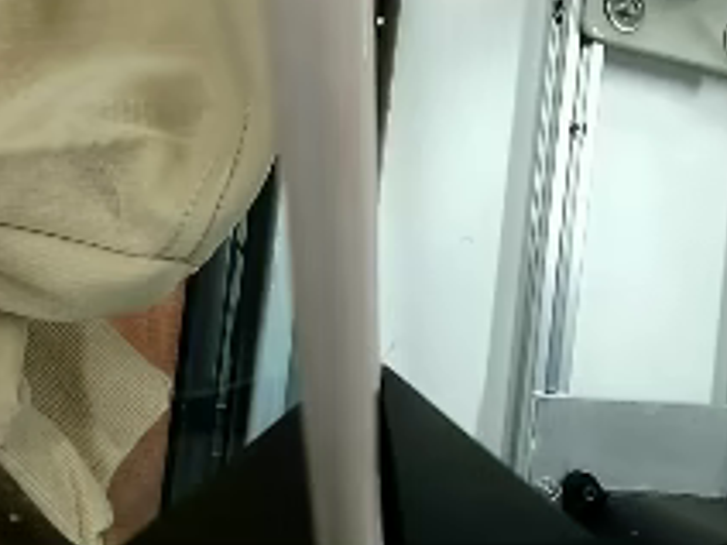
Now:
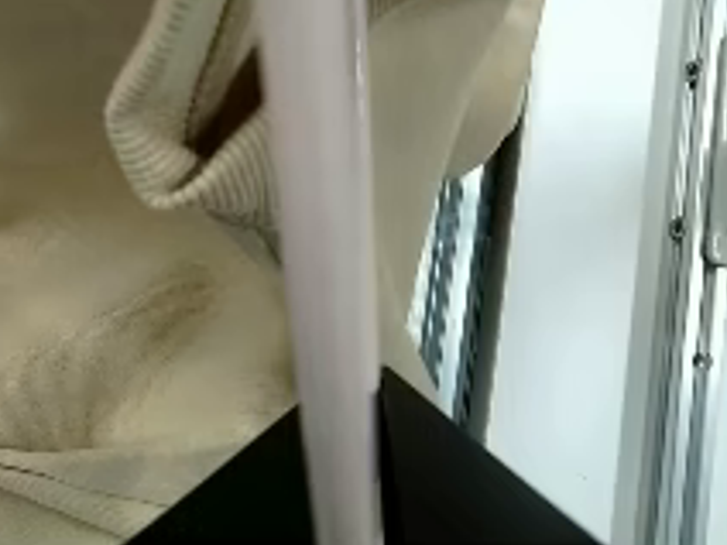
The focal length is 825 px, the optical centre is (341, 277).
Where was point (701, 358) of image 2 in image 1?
[577, 127]
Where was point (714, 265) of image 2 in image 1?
[590, 39]
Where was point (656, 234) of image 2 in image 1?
[538, 12]
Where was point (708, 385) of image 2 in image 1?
[583, 151]
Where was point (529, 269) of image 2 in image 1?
[419, 39]
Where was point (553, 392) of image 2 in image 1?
[443, 155]
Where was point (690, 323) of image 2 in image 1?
[567, 93]
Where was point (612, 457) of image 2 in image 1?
[496, 216]
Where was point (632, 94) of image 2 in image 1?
out of view
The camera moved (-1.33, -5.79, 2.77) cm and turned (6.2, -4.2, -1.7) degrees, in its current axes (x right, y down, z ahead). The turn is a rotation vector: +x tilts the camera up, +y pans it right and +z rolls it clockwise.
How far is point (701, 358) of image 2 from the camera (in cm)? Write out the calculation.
Match in image 1: (577, 127)
Lens distortion: small
Corrected for the turn = (577, 127) rotated by (-6.2, 4.2, 1.7) degrees = (643, 223)
Shift in y = 223 - 358 = -135 px
Pixels from centre = 223 - 277 = -54 px
Depth = (focal length × move down - pixels from centre × move ahead) / shift = (825 × (-5.79) - (-54) × 2.77) / (-135) = (-4776.75 - (-149.58)) / (-135) = -4627.17 / (-135) = 34.3 cm
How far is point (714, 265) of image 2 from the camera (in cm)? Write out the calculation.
Match in image 1: (590, 39)
Lens distortion: small
Corrected for the turn = (590, 39) rotated by (-6.2, 4.2, 1.7) degrees = (656, 137)
Shift in y = 137 - 265 = -128 px
Pixels from centre = 137 - 277 = -140 px
Depth = (focal length × move down - pixels from centre × move ahead) / shift = (825 × (-5.79) - (-140) × 2.77) / (-128) = (-4776.75 - (-387.8)) / (-128) = -4388.95 / (-128) = 34.3 cm
